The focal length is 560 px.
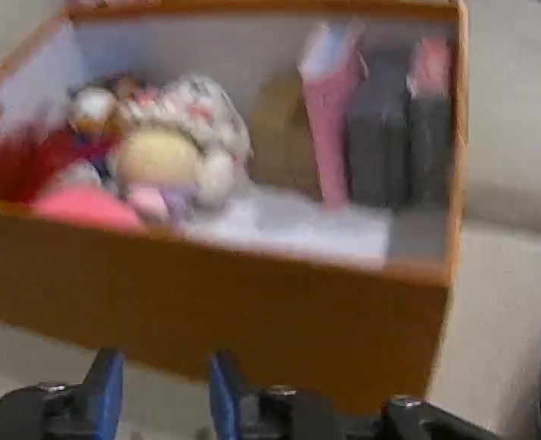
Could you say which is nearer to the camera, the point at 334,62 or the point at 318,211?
the point at 334,62

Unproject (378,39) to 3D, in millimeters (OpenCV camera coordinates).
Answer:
(72, -113, 344)

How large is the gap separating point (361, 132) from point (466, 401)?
15.6 cm

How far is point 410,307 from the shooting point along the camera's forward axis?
0.191 m

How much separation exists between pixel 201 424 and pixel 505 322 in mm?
176

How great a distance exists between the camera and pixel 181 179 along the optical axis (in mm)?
338

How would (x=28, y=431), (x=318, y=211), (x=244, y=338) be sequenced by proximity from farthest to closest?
1. (x=318, y=211)
2. (x=244, y=338)
3. (x=28, y=431)

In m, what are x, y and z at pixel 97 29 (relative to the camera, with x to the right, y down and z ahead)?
(-0.129, -0.148, 0.402)

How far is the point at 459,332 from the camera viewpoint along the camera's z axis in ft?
0.976

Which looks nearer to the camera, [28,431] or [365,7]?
[28,431]

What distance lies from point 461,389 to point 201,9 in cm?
28.9

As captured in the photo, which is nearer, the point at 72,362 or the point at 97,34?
the point at 72,362

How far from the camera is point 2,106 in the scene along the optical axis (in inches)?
13.76

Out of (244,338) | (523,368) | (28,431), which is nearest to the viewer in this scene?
(28,431)

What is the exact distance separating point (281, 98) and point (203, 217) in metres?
0.094

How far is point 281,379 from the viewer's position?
258mm

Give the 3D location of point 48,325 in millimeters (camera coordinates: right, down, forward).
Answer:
(-129, 62, 309)

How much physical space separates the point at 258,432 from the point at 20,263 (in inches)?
8.40

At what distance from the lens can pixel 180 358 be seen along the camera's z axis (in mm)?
278

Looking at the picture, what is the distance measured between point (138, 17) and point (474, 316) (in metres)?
0.303

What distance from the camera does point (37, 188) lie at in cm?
31.1

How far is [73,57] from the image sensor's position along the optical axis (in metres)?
0.415

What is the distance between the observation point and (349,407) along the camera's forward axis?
0.258 meters
